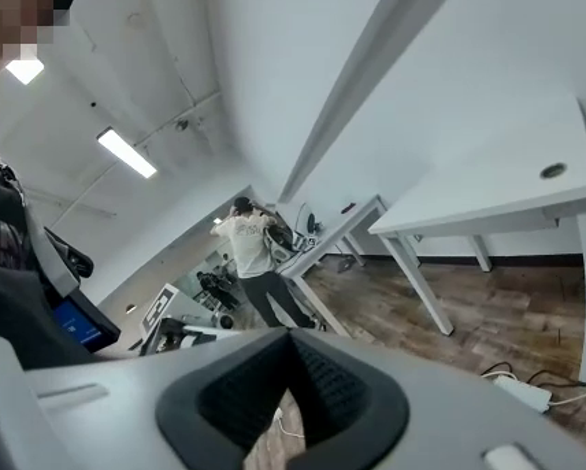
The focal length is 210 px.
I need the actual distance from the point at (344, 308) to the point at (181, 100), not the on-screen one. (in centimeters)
About 315.8 cm apart.

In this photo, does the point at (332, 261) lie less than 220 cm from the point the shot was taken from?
Nope.

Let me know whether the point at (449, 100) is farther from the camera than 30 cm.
Yep.

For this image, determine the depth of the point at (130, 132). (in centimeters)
It's roughly 207.0 cm from the lens.

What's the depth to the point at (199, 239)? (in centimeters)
427.0 cm.

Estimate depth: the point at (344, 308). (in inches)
Around 76.0 in.

